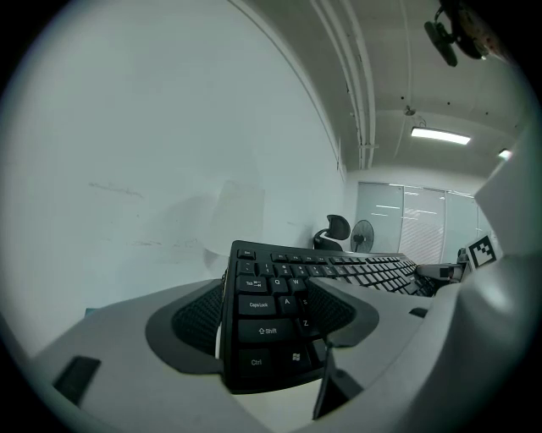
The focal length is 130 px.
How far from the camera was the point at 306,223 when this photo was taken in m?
0.987

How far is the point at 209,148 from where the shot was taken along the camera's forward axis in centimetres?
34.1

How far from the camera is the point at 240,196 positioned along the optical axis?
0.960 feet

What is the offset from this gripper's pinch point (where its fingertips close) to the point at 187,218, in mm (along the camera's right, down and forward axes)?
(-242, -47, 210)

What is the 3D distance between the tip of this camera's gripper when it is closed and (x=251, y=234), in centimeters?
19.9

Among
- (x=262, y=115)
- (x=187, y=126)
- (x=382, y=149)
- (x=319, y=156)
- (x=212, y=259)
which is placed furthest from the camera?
(x=382, y=149)

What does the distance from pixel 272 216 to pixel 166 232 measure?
44.9cm

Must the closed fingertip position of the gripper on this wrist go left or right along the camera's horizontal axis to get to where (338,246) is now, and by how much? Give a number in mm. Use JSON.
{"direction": "right", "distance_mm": 409}

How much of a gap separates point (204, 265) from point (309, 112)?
126.4 centimetres

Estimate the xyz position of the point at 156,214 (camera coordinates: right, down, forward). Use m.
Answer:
(-0.285, -0.004, 0.253)

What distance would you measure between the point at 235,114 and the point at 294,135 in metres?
0.450

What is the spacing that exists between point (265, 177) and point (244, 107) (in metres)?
0.304

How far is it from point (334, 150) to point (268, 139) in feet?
4.898

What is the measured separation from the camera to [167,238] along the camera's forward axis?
0.914ft

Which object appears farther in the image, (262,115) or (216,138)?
(262,115)

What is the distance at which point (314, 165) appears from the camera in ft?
3.366

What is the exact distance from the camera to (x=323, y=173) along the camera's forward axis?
127.3cm

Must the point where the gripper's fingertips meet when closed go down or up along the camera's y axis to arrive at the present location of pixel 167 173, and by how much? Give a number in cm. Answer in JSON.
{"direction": "up", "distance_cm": 16.1}

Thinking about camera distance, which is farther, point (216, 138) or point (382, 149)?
point (382, 149)

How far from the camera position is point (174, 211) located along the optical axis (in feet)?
0.947

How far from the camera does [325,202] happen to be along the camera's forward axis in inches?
55.92

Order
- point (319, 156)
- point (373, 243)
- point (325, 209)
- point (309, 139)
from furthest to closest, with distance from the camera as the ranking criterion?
point (373, 243)
point (325, 209)
point (319, 156)
point (309, 139)

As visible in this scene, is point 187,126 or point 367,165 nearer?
point 187,126

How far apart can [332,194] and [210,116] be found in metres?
1.736

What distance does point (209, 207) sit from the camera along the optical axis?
36.9cm

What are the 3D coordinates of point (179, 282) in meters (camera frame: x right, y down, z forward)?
(-0.268, 0.194, 0.302)

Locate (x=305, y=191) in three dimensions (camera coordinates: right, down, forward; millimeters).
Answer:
(251, -182, 914)
